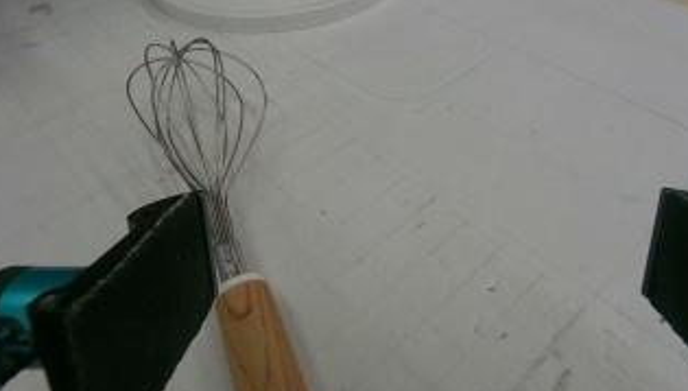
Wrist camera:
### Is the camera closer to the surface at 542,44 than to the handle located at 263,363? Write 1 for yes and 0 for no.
0

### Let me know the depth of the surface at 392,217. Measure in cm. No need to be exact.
21 centimeters.

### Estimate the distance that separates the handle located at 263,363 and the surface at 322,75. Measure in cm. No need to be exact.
19 centimeters.

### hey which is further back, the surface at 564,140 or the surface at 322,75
The surface at 322,75.

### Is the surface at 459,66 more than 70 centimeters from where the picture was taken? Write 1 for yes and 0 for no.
0

